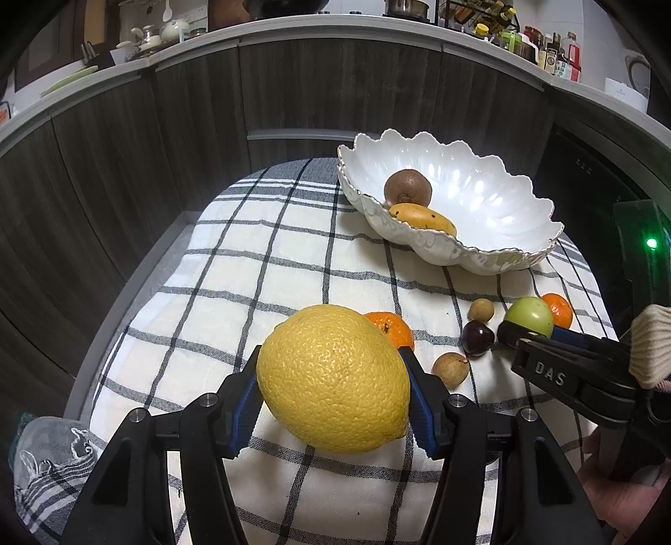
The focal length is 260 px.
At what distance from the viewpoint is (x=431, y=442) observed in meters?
0.06

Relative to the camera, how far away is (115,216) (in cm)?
61.6

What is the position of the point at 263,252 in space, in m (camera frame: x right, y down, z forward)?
(-0.069, -0.032, 0.254)

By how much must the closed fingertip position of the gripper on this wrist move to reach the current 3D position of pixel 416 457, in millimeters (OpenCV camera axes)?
(54, 76, 2)

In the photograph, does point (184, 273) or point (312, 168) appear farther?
point (312, 168)

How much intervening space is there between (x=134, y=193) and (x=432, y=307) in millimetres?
993

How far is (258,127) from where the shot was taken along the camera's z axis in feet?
2.35

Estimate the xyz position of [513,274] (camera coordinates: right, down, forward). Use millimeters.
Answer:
(208, -11, 244)

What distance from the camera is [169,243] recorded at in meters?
0.97

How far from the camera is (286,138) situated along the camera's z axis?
2.421ft

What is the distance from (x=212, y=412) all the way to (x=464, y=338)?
0.18m

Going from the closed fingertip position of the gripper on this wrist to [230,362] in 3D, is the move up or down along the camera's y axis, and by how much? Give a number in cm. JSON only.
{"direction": "down", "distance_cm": 2.3}

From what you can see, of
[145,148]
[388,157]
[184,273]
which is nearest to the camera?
[184,273]

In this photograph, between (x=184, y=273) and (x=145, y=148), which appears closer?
(x=184, y=273)

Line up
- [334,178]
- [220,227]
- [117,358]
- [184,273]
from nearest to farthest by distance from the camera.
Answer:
[117,358] → [184,273] → [220,227] → [334,178]

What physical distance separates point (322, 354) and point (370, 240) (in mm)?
207

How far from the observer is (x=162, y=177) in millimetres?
816

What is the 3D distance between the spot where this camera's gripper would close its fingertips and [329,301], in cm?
8.8

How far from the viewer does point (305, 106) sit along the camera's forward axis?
2.139 ft

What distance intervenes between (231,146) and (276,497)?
955 mm

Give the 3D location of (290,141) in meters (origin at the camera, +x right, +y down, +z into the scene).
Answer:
(-0.138, -0.469, 0.743)

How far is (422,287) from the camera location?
231 mm

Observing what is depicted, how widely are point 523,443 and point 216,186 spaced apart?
1091 millimetres

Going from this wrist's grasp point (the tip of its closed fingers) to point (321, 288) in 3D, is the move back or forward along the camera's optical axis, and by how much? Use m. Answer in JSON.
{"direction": "forward", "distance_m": 0.094}

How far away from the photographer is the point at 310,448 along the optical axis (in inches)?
5.40

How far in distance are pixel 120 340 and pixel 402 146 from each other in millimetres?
436
